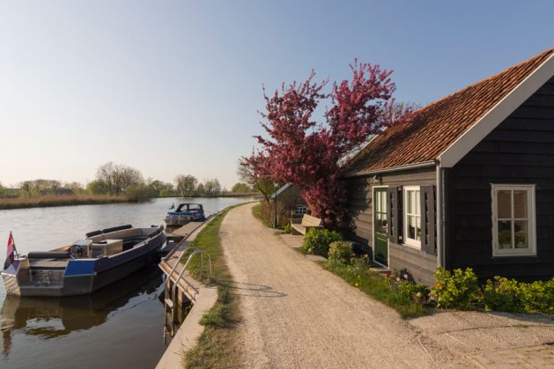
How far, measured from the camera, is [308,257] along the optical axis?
11681mm

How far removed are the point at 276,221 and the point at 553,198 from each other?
639 inches

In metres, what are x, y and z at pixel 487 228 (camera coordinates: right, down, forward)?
(4.31, 0.90, 6.85)

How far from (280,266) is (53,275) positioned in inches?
282

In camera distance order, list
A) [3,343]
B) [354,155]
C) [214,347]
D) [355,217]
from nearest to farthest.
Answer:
[214,347]
[3,343]
[355,217]
[354,155]

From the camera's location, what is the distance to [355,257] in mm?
11079

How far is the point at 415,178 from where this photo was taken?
25.8 ft

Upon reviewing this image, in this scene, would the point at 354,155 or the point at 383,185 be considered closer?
the point at 383,185

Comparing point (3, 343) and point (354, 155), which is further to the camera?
point (354, 155)

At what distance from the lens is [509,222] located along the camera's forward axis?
23.0ft

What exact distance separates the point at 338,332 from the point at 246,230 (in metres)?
15.2

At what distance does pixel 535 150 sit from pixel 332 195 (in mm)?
6971

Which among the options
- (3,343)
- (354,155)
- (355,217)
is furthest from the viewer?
(354,155)

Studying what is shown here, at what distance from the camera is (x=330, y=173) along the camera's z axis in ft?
42.9

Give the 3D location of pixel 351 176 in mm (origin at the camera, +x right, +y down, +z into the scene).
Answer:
(2662, -282, 11984)

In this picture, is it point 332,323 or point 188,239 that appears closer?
point 332,323

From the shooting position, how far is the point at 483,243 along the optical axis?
6.83 m

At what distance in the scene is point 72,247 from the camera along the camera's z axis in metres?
12.4

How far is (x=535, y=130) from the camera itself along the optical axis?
7.05 meters

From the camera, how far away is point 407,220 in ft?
27.6

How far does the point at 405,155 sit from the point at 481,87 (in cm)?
317

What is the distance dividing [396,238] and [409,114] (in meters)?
5.97

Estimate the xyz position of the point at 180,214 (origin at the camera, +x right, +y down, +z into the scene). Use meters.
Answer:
(-8.24, 2.55, 29.34)
